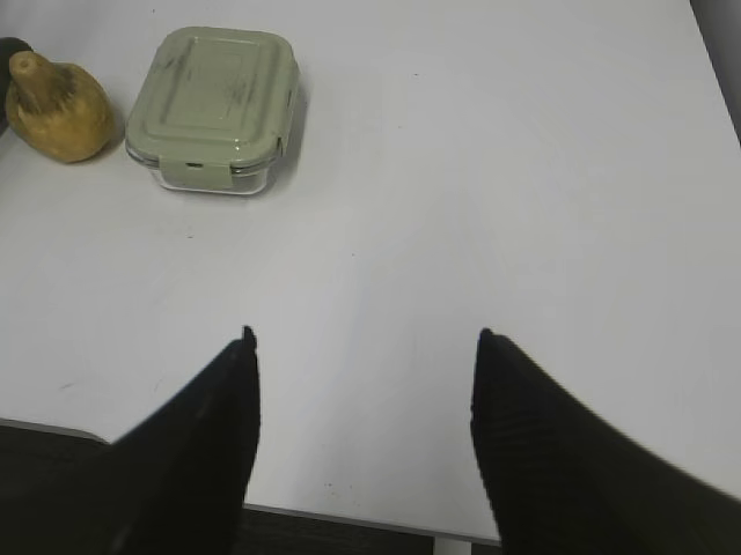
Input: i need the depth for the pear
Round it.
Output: 0.38 meters
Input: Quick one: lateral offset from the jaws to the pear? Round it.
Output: 0.20 meters left
